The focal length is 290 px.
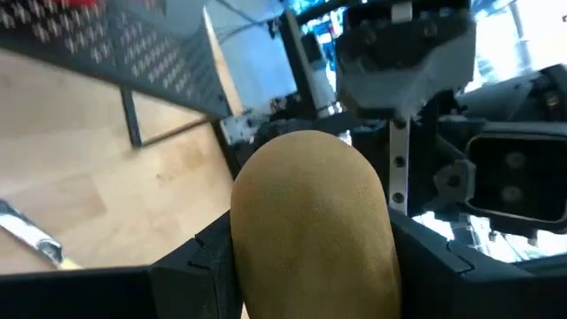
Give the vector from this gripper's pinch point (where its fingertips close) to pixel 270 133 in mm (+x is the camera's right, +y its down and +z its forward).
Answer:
(-40, -76, 456)

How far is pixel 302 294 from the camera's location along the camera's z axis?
74 millimetres

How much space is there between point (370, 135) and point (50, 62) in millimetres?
195

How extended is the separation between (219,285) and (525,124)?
180mm

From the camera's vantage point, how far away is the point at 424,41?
129 millimetres

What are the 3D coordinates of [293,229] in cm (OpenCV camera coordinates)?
(0.2, 1.7, 7.5)

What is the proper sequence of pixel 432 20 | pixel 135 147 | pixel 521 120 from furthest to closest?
pixel 135 147 > pixel 521 120 > pixel 432 20

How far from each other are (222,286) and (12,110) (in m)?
0.307

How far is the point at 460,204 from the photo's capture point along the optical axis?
163 millimetres

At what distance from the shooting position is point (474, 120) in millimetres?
161

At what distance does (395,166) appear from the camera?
0.535 feet

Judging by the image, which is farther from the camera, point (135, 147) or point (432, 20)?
point (135, 147)

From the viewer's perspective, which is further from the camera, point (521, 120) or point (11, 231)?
point (11, 231)

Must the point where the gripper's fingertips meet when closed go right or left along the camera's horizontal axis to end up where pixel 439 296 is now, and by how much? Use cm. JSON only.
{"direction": "right", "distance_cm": 2.6}

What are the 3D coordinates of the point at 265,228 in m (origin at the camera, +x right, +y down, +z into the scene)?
(-0.005, 0.017, 0.076)

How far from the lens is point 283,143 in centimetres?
8.4

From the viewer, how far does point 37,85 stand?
283mm

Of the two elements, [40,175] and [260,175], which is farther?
[40,175]

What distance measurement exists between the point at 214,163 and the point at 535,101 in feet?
1.545

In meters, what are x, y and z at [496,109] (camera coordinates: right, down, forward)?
(0.146, -0.037, 0.197)

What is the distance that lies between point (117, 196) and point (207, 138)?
240 mm

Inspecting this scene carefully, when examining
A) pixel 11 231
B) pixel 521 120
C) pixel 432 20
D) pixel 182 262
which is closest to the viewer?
pixel 182 262

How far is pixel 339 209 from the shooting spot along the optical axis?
0.074 metres

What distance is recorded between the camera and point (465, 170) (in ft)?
0.516

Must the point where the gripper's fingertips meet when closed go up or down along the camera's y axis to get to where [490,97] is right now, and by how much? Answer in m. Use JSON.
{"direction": "up", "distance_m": 0.065}

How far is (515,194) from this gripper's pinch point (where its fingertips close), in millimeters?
126

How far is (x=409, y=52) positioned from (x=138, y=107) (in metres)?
0.381
